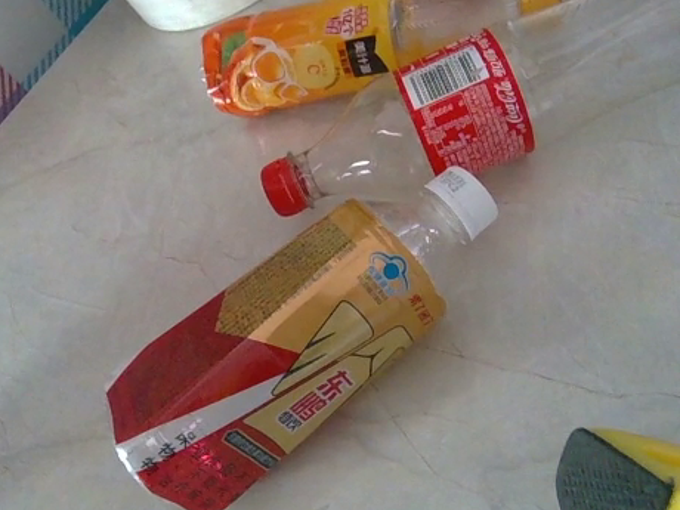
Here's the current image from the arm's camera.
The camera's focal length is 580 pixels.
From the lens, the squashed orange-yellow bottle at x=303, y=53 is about 13.1 in away.
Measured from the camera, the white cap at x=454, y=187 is 9.5 in away.
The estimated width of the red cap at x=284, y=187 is 0.7 in.
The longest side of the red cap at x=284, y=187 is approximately 1.1 in.
